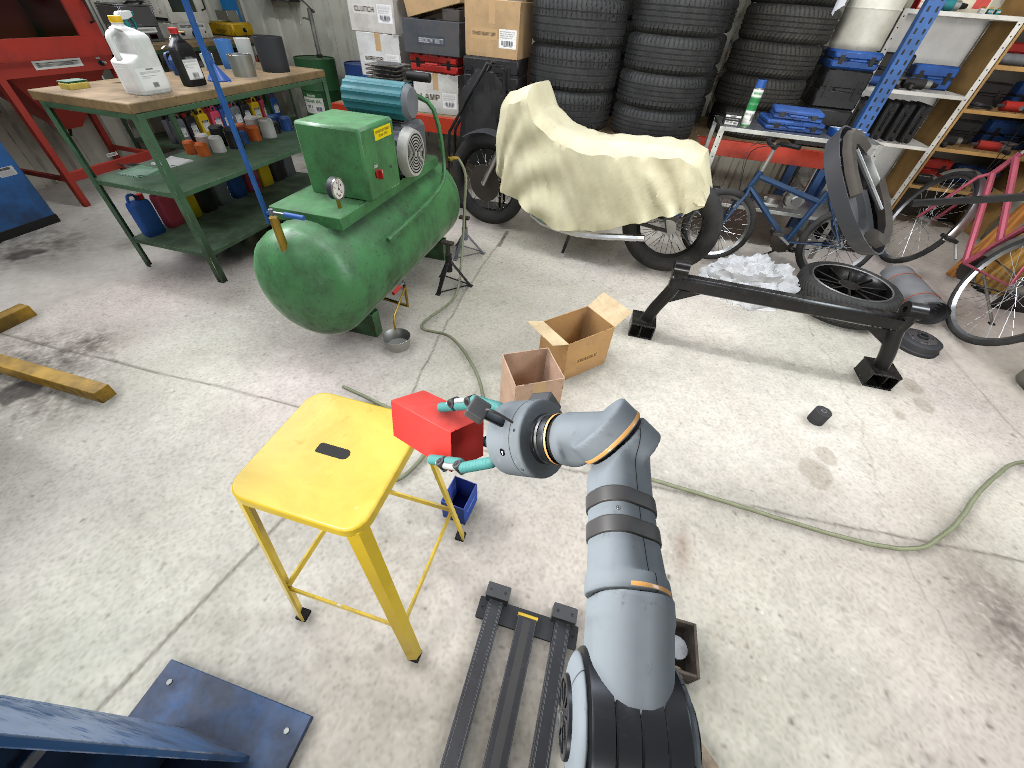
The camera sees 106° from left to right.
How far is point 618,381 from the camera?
1906 millimetres

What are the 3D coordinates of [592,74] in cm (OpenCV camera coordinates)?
(56.1, -215.6, 271.2)

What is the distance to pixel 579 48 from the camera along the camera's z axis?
2.63 metres

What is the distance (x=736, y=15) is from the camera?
3.27 m

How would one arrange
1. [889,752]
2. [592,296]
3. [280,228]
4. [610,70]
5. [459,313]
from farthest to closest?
[610,70], [592,296], [459,313], [280,228], [889,752]

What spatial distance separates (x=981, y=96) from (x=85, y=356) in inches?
246.22

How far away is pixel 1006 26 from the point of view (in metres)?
2.77

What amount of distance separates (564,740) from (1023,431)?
2.81 m

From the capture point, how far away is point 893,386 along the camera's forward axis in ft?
6.40

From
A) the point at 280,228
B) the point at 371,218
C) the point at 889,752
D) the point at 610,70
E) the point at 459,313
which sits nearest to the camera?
the point at 889,752

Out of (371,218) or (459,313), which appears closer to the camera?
(371,218)

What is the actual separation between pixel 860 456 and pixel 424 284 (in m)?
2.37

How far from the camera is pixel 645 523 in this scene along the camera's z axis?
1.115ft

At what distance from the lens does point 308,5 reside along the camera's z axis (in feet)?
12.45

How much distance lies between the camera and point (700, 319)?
7.656 feet

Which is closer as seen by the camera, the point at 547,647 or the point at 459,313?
the point at 547,647

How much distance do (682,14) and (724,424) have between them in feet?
8.31

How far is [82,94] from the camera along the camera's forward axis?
1771 millimetres

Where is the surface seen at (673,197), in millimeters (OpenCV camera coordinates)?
(931, -1075, 2244)

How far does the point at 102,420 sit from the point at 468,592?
1639 mm

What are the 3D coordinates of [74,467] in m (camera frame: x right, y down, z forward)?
(-1.592, 0.304, 1.416)

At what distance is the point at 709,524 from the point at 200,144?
11.132ft

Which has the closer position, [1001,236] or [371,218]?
[371,218]
